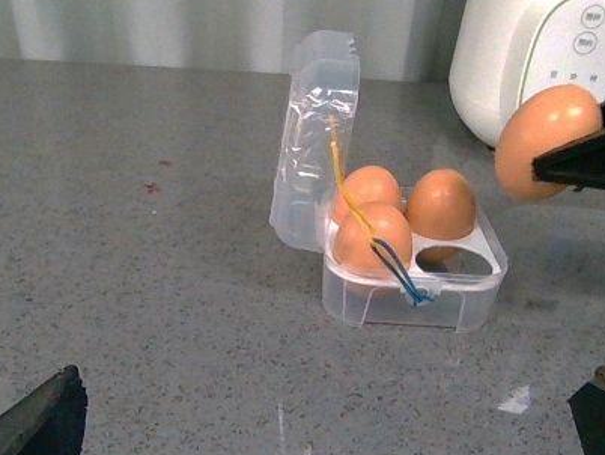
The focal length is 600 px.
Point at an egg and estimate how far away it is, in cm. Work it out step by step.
Location: (563, 113)
Endpoints: (512, 195), (577, 87)
Size in the image = sqrt((577 - 512)^2 + (195 - 87)^2) = 126 px
Real size ≈ 5.6 cm
Depth = focal length * real size / size in the image = 600 * 5.6 / 126 = 26.7 cm
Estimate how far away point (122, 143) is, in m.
0.535
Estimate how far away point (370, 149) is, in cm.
55.0
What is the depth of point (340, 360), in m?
0.307
